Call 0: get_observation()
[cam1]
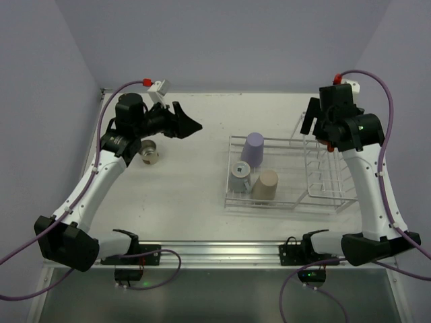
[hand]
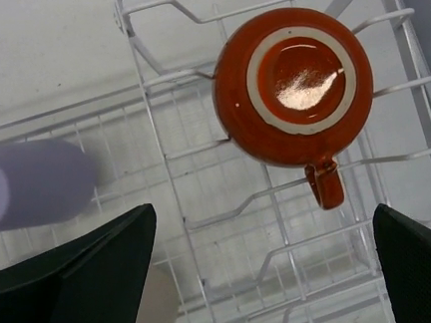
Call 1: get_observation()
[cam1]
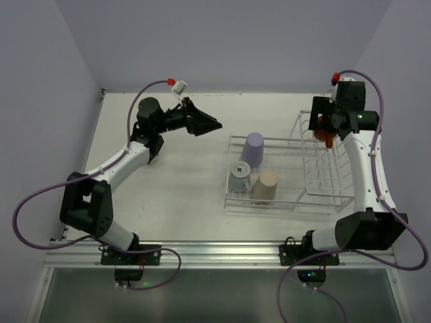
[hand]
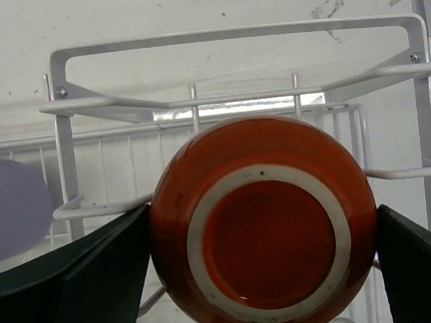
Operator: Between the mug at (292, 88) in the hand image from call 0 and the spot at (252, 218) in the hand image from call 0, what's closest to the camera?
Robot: mug at (292, 88) in the hand image from call 0
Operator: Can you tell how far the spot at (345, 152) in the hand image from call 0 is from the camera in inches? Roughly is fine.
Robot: 18
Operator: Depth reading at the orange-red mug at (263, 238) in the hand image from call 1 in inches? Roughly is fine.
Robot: 5
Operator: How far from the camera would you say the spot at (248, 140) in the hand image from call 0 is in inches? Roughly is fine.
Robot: 8
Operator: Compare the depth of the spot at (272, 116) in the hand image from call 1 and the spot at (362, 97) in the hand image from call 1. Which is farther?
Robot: spot at (362, 97) in the hand image from call 1
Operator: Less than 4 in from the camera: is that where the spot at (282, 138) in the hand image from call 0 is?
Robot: no
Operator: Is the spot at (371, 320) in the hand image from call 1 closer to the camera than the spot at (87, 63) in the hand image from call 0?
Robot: yes
